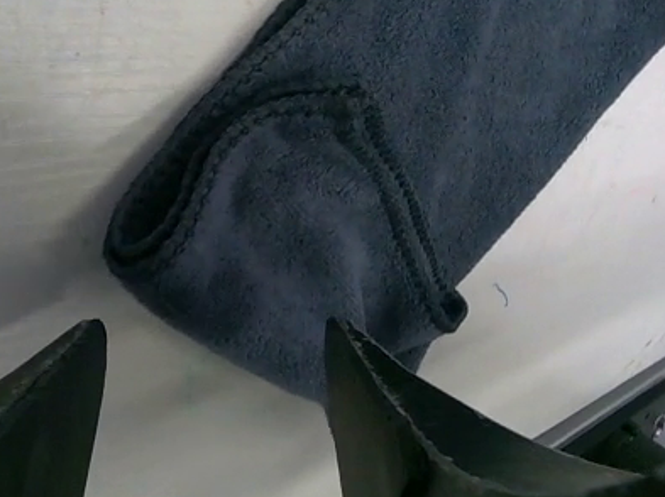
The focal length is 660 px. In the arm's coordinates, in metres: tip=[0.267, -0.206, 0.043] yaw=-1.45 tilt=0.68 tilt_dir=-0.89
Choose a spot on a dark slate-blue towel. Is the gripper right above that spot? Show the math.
Dark slate-blue towel: pixel (450, 49)
Spot straight below the gripper: (168, 279)
Gap right in the image ≈ 0.101 m
Gap up in the image ≈ 0.042 m
Image right, in the arm's axes = (cos(yaw), sin(yaw)) = (cos(-1.45), sin(-1.45)) = (0.121, -0.993)
Image up, in the arm's axes = (-sin(yaw), cos(yaw)) = (0.993, 0.121)
Move = gap right * image right + gap up * image up = 0.101 * (0.121, -0.993) + 0.042 * (0.993, 0.121) = (0.054, -0.095) m
Goal = tip + move = (0.267, -0.206) + (0.054, -0.095) = (0.321, -0.301) m
Distance to move = sqrt(0.054^2 + (-0.095)^2) = 0.109 m
Lined up (within 0.02 m)? 0.109 >= 0.02, so no
